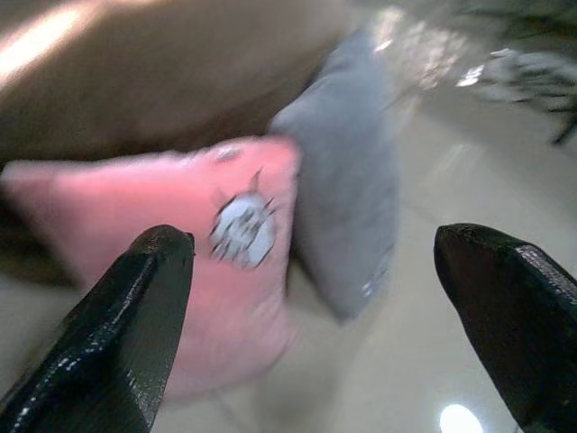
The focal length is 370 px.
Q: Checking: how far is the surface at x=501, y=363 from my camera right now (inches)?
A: 3.0
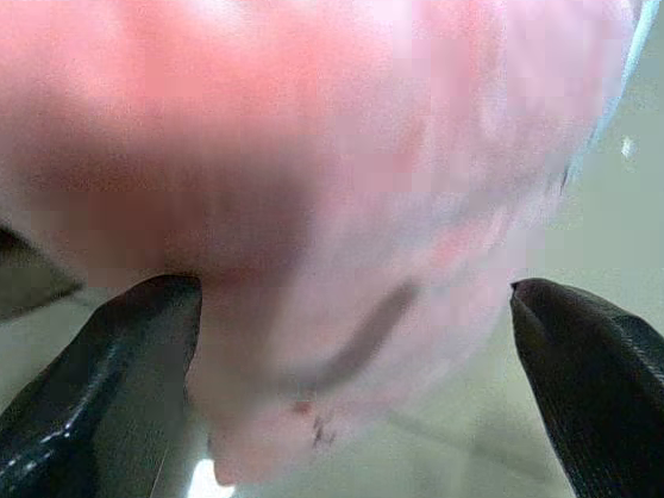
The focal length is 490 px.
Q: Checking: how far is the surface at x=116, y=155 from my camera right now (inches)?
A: 3.0
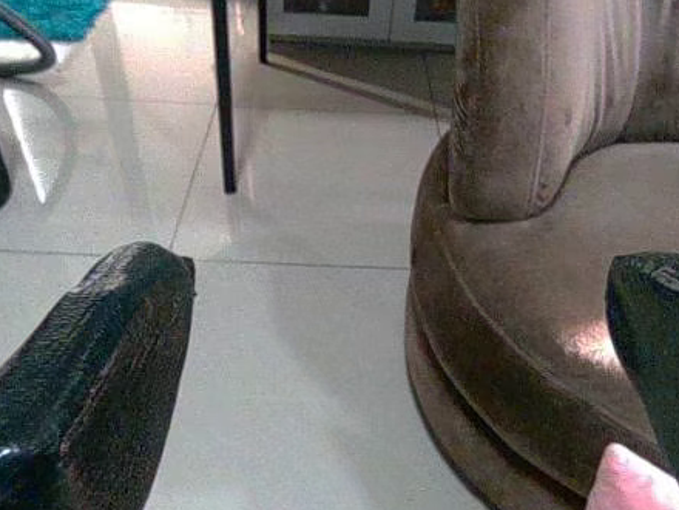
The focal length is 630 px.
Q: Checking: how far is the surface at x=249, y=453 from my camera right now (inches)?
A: 34.6
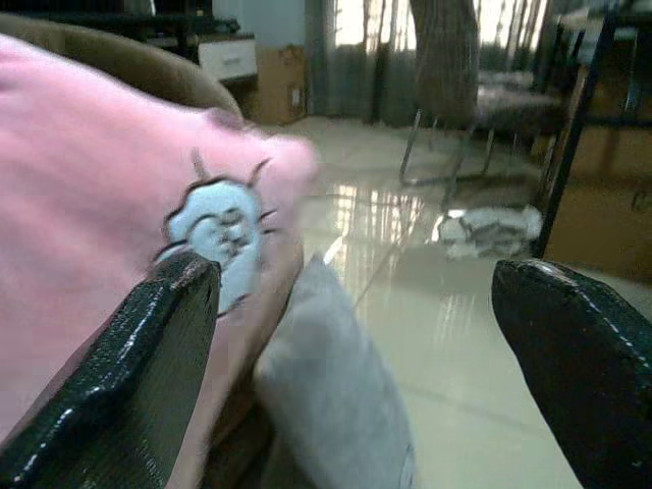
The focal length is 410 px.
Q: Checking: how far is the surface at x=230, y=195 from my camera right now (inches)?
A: 9.2
